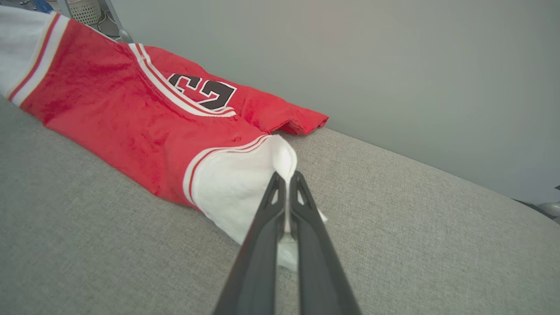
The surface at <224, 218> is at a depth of 15.1 centimetres.
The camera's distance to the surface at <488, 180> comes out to 42.8 centimetres.
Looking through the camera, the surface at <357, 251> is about 18.8 centimetres away.
